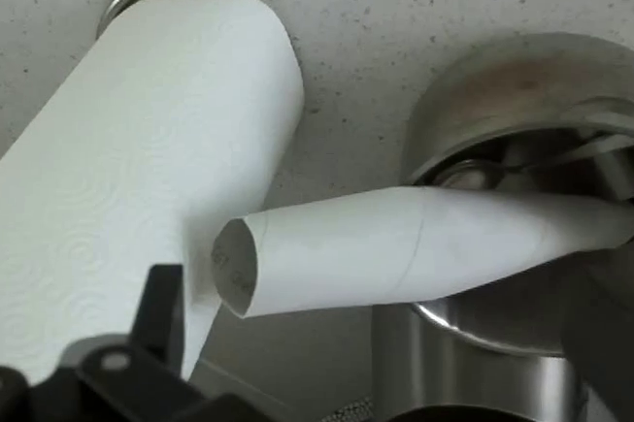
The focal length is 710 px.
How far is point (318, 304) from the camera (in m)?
0.311
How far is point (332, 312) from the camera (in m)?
0.611
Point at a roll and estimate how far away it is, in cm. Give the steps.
Location: (408, 243)
Edges: (419, 186), (433, 298)
Apparent size = √((433 - 419)² + (298 - 186)²) = 113 px
Actual size ≈ 5.5 cm
Depth = focal length · actual size / apparent size = 710 · 5.5 / 113 = 34.6 cm
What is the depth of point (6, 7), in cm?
47.0
